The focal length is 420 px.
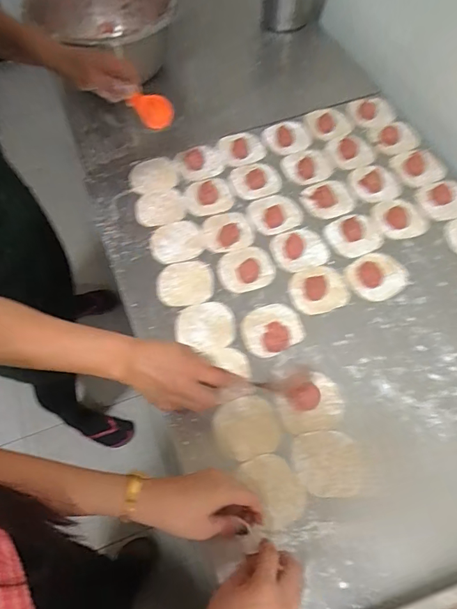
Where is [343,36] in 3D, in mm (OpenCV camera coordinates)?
(311, -730, 1223)

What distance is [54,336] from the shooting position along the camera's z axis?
45.4cm

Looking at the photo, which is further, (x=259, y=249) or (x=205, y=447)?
(x=259, y=249)

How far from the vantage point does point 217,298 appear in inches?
24.70

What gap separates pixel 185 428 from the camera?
53.2cm

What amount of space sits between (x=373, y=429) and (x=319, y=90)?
688 millimetres

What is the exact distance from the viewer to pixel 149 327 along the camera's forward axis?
604 millimetres

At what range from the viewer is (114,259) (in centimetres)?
65.7

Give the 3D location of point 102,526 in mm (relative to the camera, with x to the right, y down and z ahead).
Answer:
(-347, 611, 1101)

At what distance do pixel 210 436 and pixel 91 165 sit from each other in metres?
0.551

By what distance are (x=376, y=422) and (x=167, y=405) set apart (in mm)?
268

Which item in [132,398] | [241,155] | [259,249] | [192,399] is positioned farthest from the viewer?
[132,398]

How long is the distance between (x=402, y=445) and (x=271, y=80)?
762mm

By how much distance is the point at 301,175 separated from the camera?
0.752 m

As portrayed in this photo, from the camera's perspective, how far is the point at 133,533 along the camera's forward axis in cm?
113.7

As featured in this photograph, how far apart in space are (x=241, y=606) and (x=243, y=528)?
8.8 centimetres

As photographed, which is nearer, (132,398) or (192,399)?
(192,399)

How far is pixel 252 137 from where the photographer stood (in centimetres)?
79.7

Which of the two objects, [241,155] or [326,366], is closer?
[326,366]

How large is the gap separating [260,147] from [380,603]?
27.83 inches

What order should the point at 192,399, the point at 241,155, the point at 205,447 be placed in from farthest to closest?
the point at 241,155 > the point at 205,447 > the point at 192,399

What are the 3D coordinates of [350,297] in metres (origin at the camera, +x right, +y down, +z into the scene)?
(0.178, -0.009, 0.632)

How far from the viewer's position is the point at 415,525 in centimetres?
46.7
